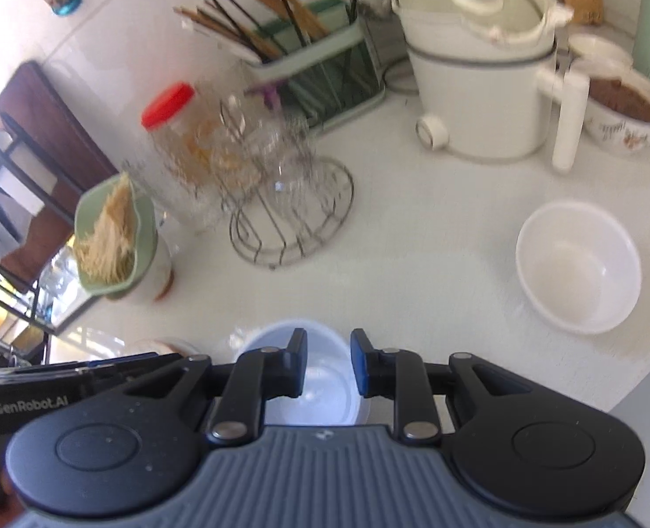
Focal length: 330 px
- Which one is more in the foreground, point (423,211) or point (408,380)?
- point (408,380)
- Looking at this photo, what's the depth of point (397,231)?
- 33.0 cm
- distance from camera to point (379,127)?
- 42.3 cm
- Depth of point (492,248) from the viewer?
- 28.1 cm
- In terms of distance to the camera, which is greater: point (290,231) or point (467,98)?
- point (290,231)
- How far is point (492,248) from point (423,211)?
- 8.5 cm
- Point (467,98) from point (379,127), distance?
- 17.3 cm
